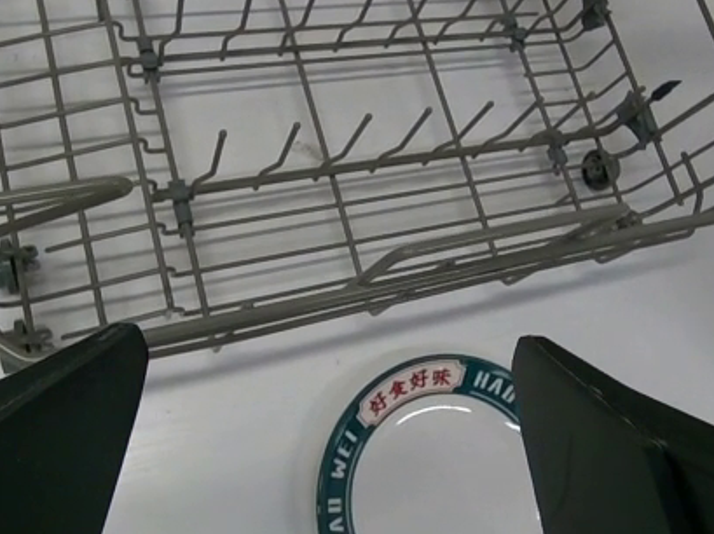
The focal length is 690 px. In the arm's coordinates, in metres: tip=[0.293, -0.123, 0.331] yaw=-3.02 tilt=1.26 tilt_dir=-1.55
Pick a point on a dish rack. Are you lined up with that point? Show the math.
Dish rack: at (231, 96)
Going straight down, the gripper lands at: (191, 460)
Error right in the picture ≈ 0.002 m
Error up in the picture ≈ 0.259 m
Picture right, in the arm's axes = (cos(yaw), sin(yaw)) = (cos(-3.02), sin(-3.02)) = (-0.993, -0.121)
Picture up, in the arm's axes = (-sin(yaw), cos(yaw)) = (0.121, -0.993)
Move = error right × picture right + error up × picture up = 0.002 × (-0.993, -0.121) + 0.259 × (0.121, -0.993) = (0.029, -0.257) m
Target = tip + move = (0.293, -0.123) + (0.029, -0.257) = (0.322, -0.380) m
Distance to move = √(0.029² + (-0.257)²) = 0.259 m
Lined up (within 0.02 m)? 0.259 ≥ 0.02, so no
